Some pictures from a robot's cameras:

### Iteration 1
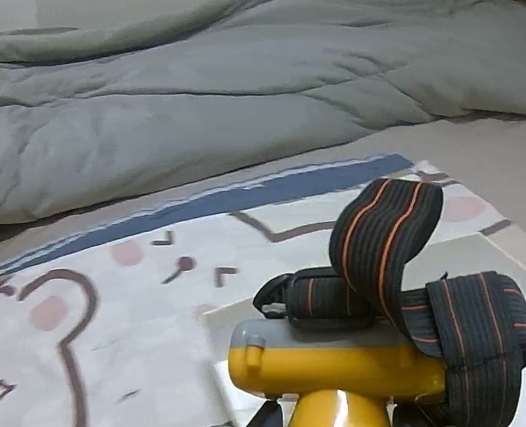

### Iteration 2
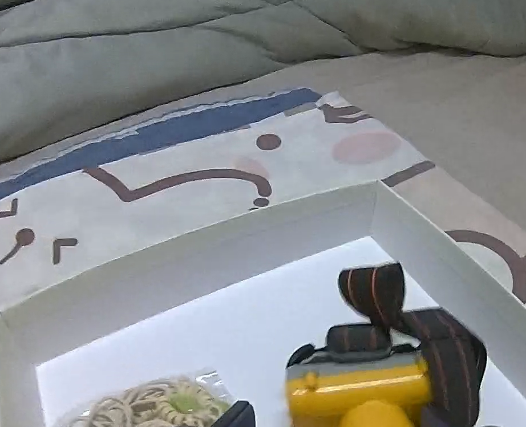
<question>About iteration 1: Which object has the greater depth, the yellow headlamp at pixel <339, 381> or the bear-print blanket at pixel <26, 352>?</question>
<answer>The bear-print blanket</answer>
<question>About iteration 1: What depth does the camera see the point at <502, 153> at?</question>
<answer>Approximately 67.9 cm</answer>
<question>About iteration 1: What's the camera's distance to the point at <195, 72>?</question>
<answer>Approximately 67.6 cm</answer>
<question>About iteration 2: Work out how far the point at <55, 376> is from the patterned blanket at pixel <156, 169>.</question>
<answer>Approximately 21.3 cm</answer>
